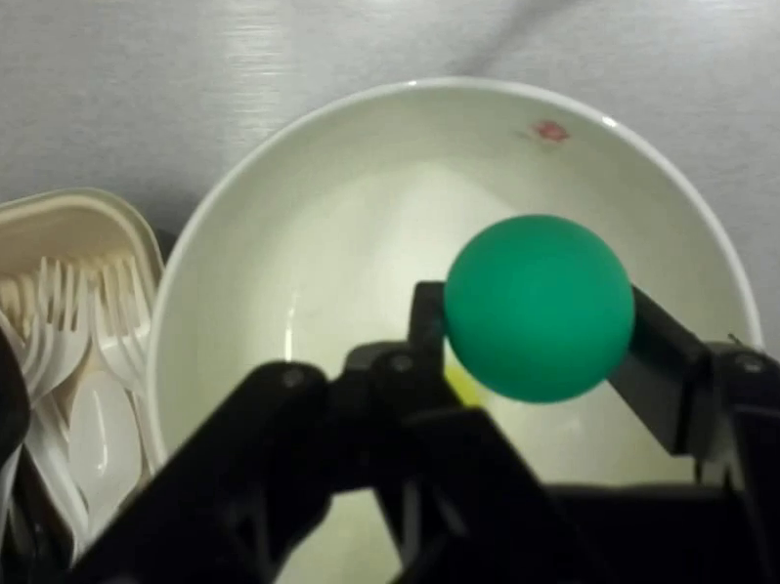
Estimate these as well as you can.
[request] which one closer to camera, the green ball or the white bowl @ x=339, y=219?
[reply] The green ball.
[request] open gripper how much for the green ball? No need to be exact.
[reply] 4cm.
